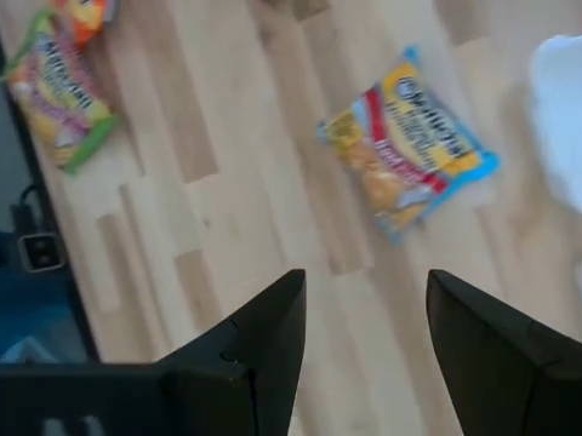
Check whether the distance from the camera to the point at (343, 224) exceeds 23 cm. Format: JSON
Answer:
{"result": true}
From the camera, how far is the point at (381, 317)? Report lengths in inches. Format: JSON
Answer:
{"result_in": 15.4}
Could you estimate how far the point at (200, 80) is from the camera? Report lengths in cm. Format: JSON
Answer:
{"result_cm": 44.2}
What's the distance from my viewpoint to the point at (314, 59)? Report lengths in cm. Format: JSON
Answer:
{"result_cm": 40.0}
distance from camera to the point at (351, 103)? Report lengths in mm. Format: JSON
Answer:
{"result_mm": 390}
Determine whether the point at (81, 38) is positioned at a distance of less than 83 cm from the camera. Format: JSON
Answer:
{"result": true}
